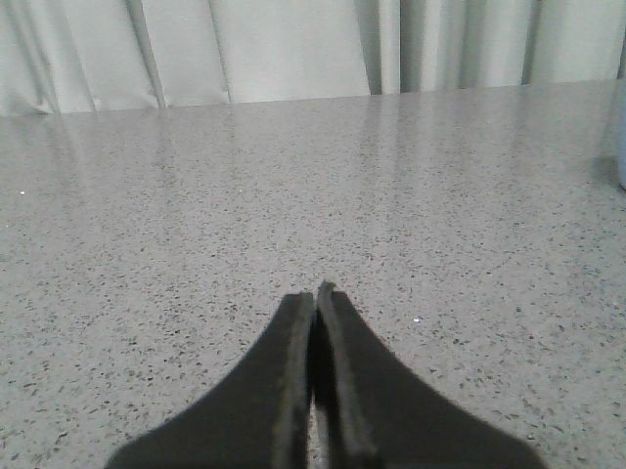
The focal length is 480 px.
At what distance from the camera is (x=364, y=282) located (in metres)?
0.262

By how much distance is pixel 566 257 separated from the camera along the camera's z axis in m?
0.275

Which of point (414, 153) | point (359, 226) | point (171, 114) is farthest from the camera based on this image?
point (171, 114)

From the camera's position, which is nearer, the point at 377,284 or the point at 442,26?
the point at 377,284

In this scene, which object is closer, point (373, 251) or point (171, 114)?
point (373, 251)

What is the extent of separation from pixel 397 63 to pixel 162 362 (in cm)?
55.7

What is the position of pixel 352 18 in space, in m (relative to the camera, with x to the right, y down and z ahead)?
(0.050, -0.254, 0.628)

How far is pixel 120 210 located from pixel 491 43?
54.6cm

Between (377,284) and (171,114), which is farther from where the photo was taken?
(171,114)

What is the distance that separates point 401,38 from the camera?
0.664 m

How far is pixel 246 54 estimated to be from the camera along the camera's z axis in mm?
646

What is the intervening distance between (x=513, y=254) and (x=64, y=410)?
0.783 ft

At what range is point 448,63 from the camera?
680 millimetres

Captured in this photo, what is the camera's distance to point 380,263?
27.9 centimetres

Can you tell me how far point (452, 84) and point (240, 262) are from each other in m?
0.526

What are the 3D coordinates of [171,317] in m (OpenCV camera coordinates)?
(-0.072, 0.053, 0.244)

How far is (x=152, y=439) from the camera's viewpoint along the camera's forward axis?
6.1cm

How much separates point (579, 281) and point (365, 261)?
11.3cm

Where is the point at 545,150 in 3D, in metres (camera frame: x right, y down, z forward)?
(0.207, -0.055, 0.433)

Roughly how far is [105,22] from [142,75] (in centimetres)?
7.4

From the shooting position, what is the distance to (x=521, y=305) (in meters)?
0.238

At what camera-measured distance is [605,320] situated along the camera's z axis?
22.5 centimetres

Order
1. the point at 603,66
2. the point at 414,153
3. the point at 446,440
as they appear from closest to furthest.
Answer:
1. the point at 446,440
2. the point at 414,153
3. the point at 603,66
